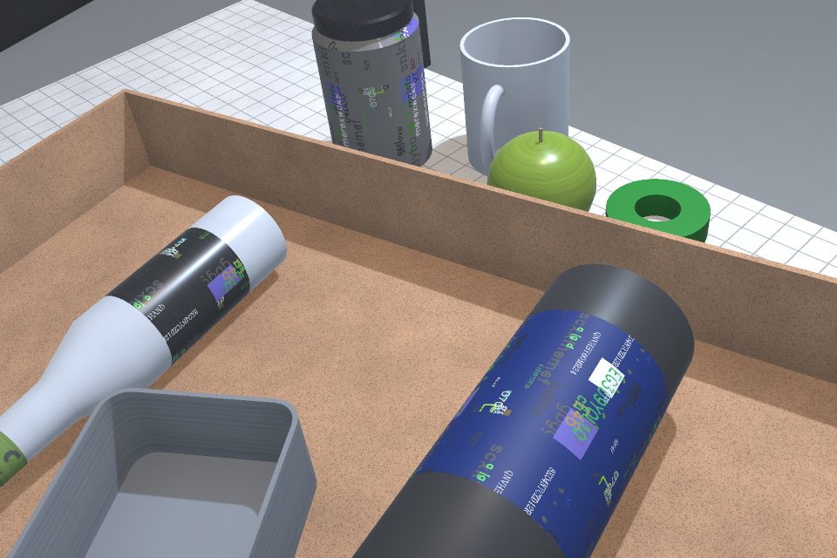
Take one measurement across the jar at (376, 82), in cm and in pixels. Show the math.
True size ≈ 7.8 cm
Endpoints: (322, 88), (424, 77)
Size in pixels = √((424 - 322)² + (88 - 77)²) = 103 px
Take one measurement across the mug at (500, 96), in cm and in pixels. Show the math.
True size ≈ 8.0 cm
Endpoints: (463, 99), (569, 91)
Size in pixels = √((569 - 463)² + (99 - 91)²) = 106 px
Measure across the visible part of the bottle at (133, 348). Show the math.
True size ≈ 5.8 cm
Endpoints: (96, 303), (157, 377)
Size in pixels = √((157 - 96)² + (377 - 303)²) = 96 px
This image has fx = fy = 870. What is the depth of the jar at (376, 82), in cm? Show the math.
Distance = focal length × true size / size in pixels = 870 × 7.8 / 103 = 65.9 cm
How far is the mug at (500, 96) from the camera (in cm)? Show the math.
Distance = focal length × true size / size in pixels = 870 × 8.0 / 106 = 65.7 cm
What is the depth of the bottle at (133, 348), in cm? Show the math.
Distance = focal length × true size / size in pixels = 870 × 5.8 / 96 = 52.6 cm
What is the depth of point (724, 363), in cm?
51.9
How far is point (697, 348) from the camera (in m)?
0.53
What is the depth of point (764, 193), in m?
2.00
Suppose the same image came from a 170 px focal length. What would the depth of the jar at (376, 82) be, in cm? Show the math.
Distance = focal length × true size / size in pixels = 170 × 7.8 / 103 = 12.9 cm
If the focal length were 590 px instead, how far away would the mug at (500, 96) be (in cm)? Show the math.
Distance = focal length × true size / size in pixels = 590 × 8.0 / 106 = 44.5 cm
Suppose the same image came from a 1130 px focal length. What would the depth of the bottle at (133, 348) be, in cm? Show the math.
Distance = focal length × true size / size in pixels = 1130 × 5.8 / 96 = 68.3 cm
